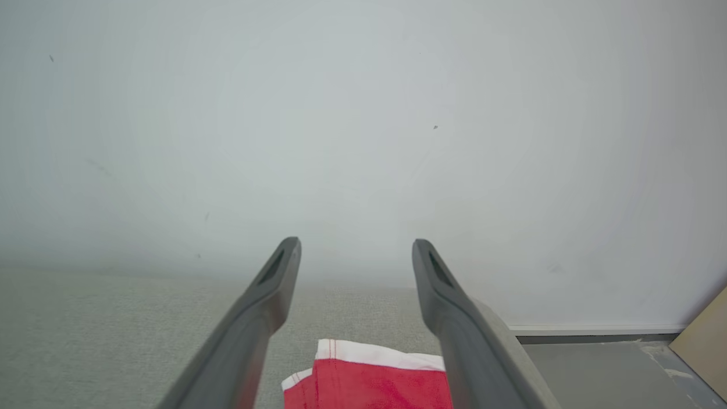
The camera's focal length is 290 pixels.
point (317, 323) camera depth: 33.7 cm
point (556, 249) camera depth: 54.1 cm
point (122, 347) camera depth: 27.5 cm
